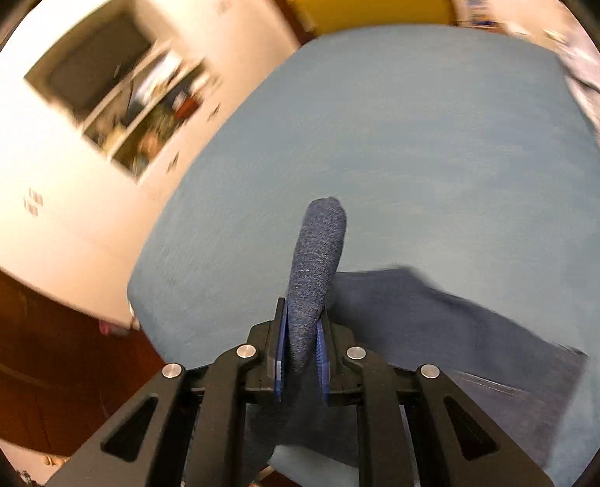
### Where along the depth axis is the light blue cover at (414, 145), counting from the camera, in cm? Leave out the unit.
41.4

### distance from camera to the pants at (321, 254), in cm? Leave out the unit.
12.9

### For my depth test, please say which of point (282, 161) and the cluttered shelf niche at (143, 118) is the farther object.
cluttered shelf niche at (143, 118)

### Depth order question: does point (230, 96) come after point (107, 140) going away from the camera?
yes

### Guess how far point (278, 264) is from the lens. In cm, please. Leave out the unit.
42.6

### Depth to point (223, 79), please. In cm, please. Leave out the unit.
153.7

### depth of point (469, 286)
In cm, please. Leave out the unit.
27.0

